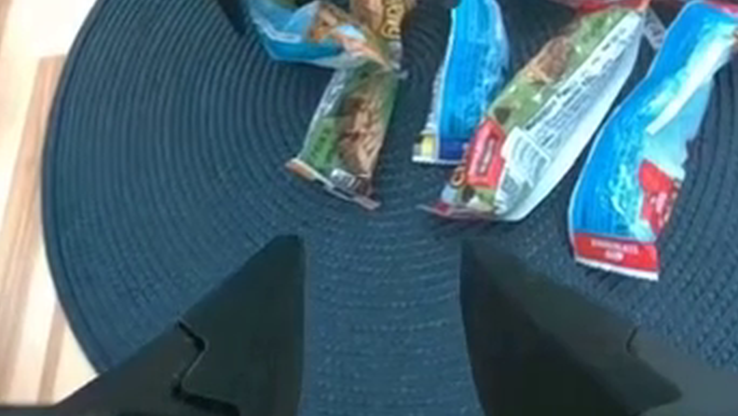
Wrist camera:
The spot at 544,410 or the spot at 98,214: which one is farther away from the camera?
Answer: The spot at 98,214
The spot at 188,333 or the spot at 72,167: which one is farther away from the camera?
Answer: The spot at 72,167
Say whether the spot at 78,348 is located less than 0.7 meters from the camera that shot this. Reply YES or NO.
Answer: YES
